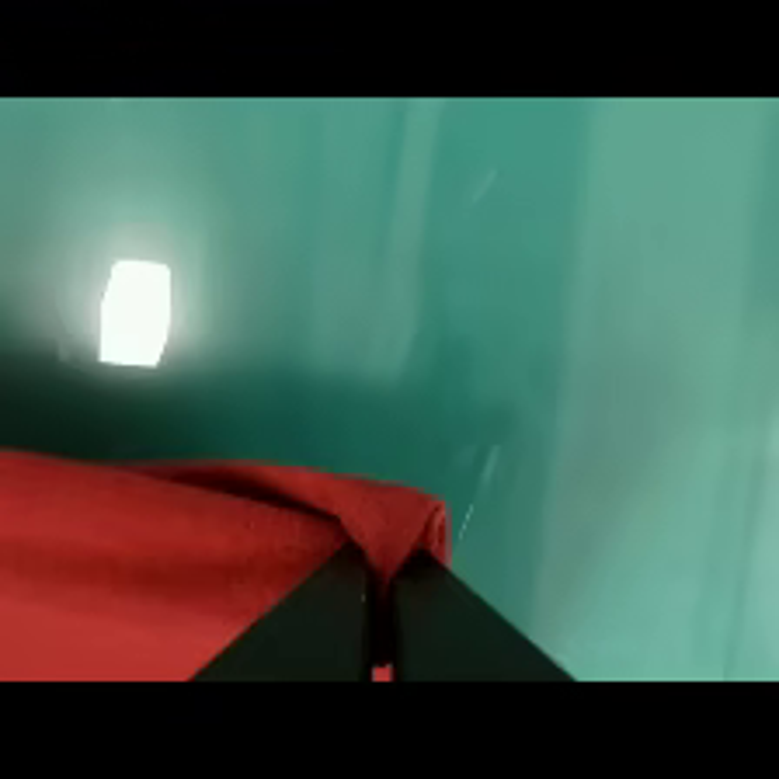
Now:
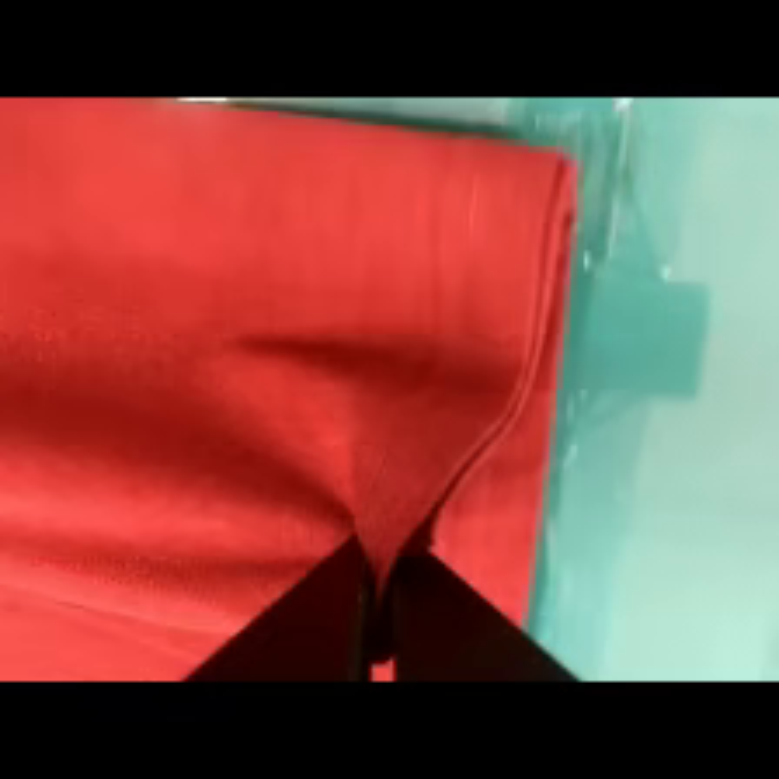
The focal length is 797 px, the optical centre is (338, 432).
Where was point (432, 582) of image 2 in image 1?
on the gripper
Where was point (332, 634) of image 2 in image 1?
on the gripper
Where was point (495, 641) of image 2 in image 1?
on the gripper
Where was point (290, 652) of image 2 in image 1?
on the gripper
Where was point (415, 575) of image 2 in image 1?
on the gripper
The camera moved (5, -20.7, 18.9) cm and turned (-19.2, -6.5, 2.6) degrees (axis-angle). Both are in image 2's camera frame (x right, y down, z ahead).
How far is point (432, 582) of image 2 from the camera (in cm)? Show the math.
Same point in image 1: it moves with the camera, so can't triangulate
Depth by eye ≈ 13.6 cm
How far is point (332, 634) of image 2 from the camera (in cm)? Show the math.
Same point in image 1: it moves with the camera, so can't triangulate
Depth by eye ≈ 11.8 cm
